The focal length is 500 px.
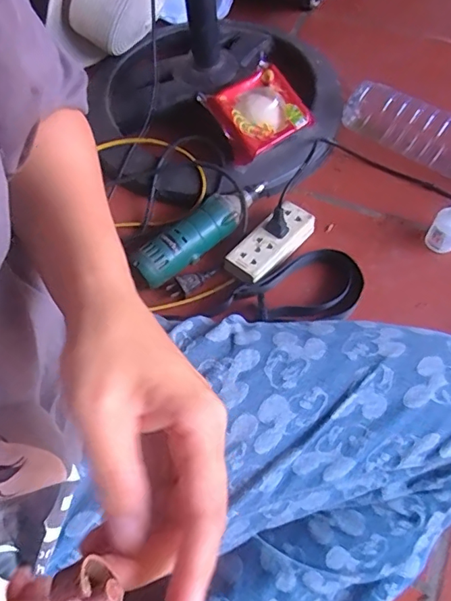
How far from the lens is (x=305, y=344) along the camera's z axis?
396 millimetres

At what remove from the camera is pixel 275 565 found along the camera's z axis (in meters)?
0.398

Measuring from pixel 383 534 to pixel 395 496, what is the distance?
0.032 metres

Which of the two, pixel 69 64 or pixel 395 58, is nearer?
pixel 69 64

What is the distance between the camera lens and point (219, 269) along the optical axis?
0.629 meters

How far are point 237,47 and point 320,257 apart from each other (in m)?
0.358

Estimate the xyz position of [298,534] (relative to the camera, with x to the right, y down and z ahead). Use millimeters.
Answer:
(59, 189, 407)

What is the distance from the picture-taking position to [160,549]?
0.651 feet

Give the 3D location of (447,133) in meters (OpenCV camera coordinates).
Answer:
(0.290, -0.218, 0.652)

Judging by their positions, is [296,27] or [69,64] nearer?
[69,64]

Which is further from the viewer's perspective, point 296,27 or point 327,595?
point 296,27

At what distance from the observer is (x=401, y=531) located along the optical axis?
38.9 centimetres

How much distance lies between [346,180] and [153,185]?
0.900 feet

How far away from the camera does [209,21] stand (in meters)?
0.648

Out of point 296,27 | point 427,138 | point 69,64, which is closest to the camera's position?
point 69,64

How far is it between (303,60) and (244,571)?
0.687 metres

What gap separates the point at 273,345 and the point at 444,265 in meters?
0.342

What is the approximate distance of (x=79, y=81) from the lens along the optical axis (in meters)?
0.338

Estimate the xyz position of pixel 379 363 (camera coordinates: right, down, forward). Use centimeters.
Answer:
(11.9, 4.9, 38.9)

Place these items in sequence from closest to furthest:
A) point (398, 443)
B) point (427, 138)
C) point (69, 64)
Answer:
point (69, 64) < point (398, 443) < point (427, 138)

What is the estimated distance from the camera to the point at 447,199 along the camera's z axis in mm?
660

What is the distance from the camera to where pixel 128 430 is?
204 millimetres

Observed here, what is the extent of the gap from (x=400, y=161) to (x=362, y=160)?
51 mm
